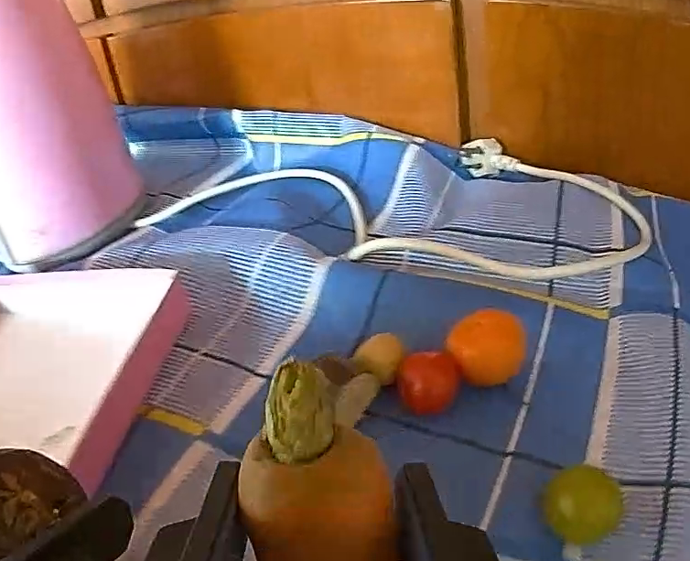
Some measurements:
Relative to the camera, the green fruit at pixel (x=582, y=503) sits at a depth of 18.9 centimetres.
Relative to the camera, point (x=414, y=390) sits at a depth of 25.8 centimetres.
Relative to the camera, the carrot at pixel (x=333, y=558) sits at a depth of 9.4 centimetres.
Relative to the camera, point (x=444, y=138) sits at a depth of 46.9 centimetres.
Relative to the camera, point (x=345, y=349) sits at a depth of 30.0 centimetres.
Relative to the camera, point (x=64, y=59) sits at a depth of 35.8 centimetres.
